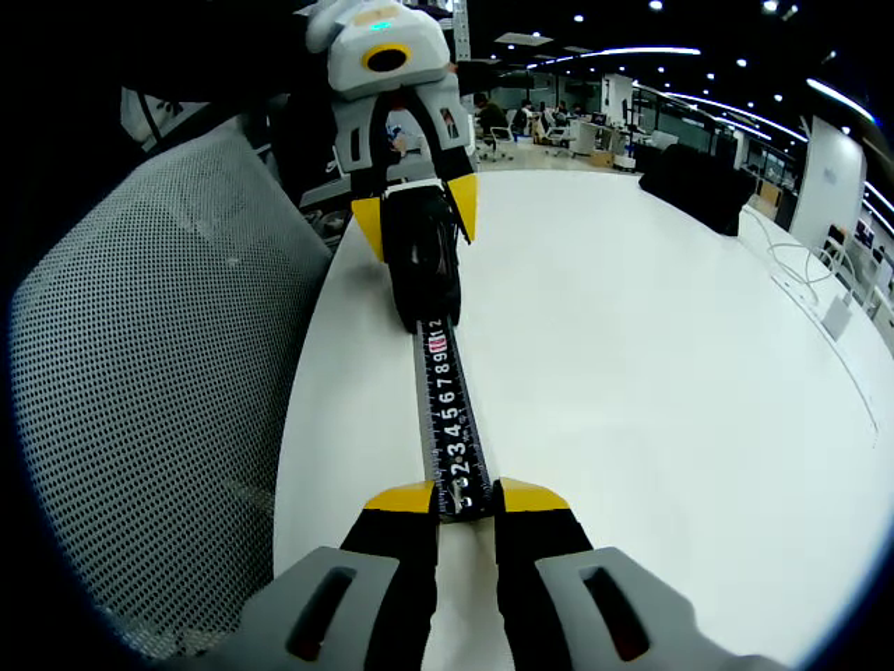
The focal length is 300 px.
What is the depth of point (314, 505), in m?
0.12
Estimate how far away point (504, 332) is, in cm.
19.8
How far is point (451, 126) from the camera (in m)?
0.15
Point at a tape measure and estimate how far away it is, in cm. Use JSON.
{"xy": [457, 467], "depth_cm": 12.1}
